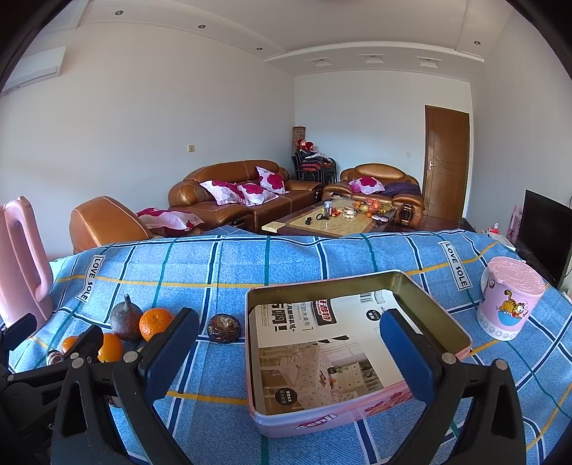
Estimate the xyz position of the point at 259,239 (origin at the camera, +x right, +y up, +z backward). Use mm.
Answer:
(-44, 9, -329)

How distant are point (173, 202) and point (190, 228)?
46.81 inches

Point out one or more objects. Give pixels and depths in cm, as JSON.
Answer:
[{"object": "wooden door", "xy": [446, 163], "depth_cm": 302.2}, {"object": "open pink tin", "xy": [339, 370], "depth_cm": 18.5}, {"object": "plain white wall", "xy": [142, 118], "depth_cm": 166.0}, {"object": "armchair", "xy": [374, 170], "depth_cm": 339.3}, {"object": "brown leather sofa", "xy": [223, 213], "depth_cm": 189.5}, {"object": "printed sheet", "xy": [321, 351], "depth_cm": 20.9}]

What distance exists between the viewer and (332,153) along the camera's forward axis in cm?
396.3

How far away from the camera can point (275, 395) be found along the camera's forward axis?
160mm

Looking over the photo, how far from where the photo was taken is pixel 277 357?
0.203 meters

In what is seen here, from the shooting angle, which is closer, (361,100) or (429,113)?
(429,113)

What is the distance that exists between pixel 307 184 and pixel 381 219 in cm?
192.9

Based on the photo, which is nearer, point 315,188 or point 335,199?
point 335,199

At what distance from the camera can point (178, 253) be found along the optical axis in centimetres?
30.7

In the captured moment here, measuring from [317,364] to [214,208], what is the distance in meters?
1.967

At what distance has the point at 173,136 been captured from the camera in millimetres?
2072

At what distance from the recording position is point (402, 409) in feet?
0.436

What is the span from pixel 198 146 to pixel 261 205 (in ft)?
3.904

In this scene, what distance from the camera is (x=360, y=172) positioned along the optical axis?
3499 millimetres

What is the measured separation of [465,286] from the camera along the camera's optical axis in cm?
26.5

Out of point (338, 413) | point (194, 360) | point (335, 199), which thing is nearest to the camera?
point (338, 413)

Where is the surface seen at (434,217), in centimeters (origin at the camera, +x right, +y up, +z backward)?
(274.9, 54.2, -345.0)
